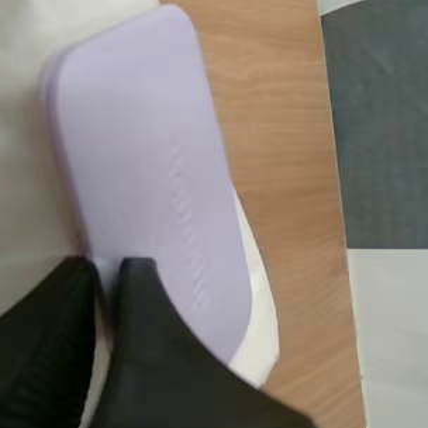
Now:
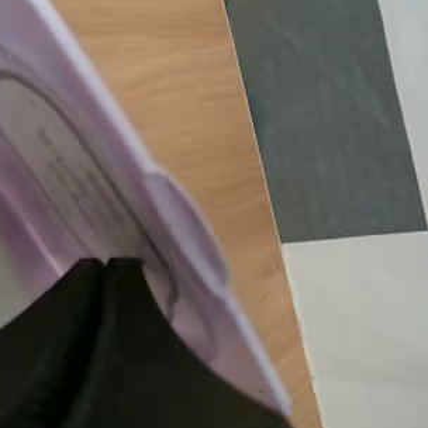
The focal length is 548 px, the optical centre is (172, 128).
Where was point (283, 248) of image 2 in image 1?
[349, 253]
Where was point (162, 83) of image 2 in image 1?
[266, 87]
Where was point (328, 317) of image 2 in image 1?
[385, 321]
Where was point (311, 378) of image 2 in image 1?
[360, 376]
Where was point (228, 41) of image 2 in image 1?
[321, 58]
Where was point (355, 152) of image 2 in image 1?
out of view
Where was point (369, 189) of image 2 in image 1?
out of view
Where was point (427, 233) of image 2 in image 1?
out of view
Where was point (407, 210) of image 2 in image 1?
out of view
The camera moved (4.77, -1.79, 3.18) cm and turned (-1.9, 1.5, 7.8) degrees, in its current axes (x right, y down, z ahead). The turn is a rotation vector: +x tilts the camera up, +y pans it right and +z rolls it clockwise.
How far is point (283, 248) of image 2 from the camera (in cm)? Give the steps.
Match in image 1: (349, 253)
Lens distortion: small
Corrected for the turn = (349, 253) rotated by (1.9, -1.5, -7.8) degrees = (346, 209)
Parallax in x = 346 - 283 = 63 px
Pixels from centre = 346 - 172 = 174 px
Depth = (focal length * move right - pixels from centre * move ahead) / parallax = (548 * 4.77 - 174 * 3.18) / 63 = (2613.96 - 553.32) / 63 = 2060.64 / 63 = 32.7 cm
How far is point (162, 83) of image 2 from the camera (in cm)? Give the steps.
Match in image 1: (266, 87)
Lens distortion: small
Corrected for the turn = (266, 87) rotated by (1.9, -1.5, -7.8) degrees = (244, 58)
Parallax in x = 244 - 162 = 82 px
Pixels from centre = 244 - 172 = 72 px
Depth = (focal length * move right - pixels from centre * move ahead) / parallax = (548 * 4.77 - 72 * 3.18) / 82 = (2613.96 - 228.96) / 82 = 2385 / 82 = 29.1 cm
